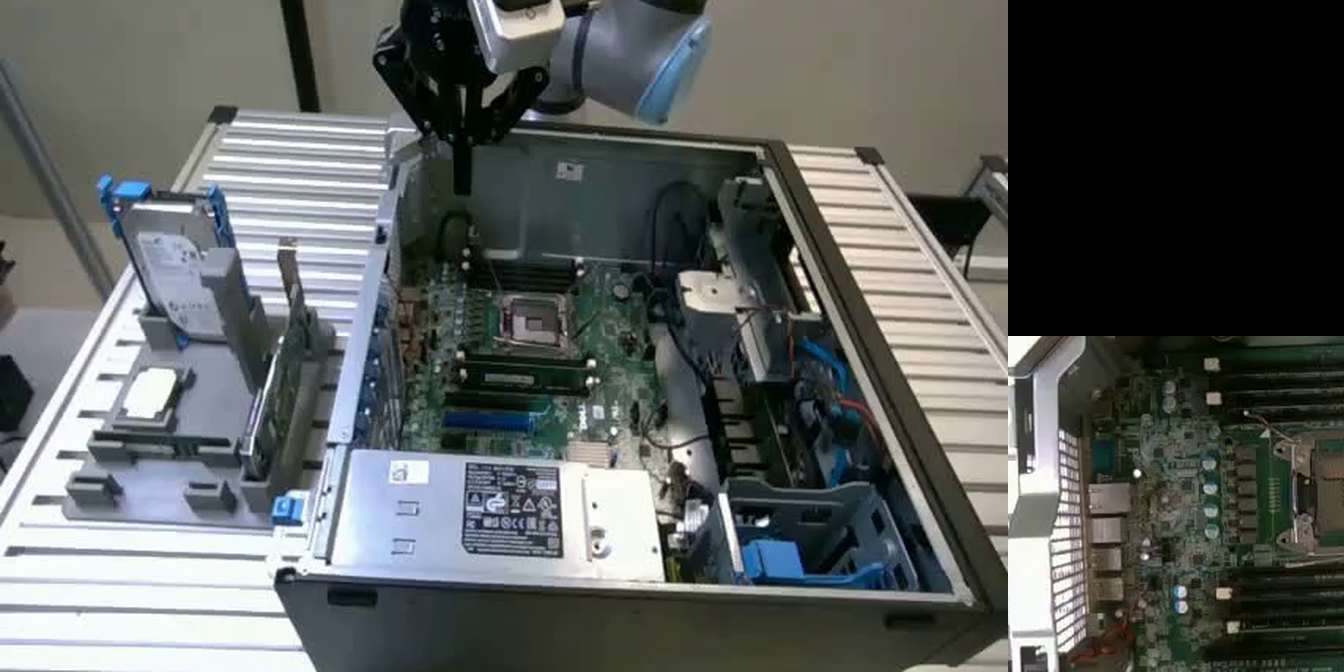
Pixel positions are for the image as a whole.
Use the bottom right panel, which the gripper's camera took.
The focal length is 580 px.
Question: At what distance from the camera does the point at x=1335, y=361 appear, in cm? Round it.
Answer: 35 cm.

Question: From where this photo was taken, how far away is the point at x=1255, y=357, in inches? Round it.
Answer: 14 in.

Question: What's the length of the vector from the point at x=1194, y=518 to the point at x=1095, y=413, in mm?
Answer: 87 mm.

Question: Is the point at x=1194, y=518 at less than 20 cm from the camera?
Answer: No.

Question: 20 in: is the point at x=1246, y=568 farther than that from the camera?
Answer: No.

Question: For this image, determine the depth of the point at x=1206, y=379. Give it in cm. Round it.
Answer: 35 cm.

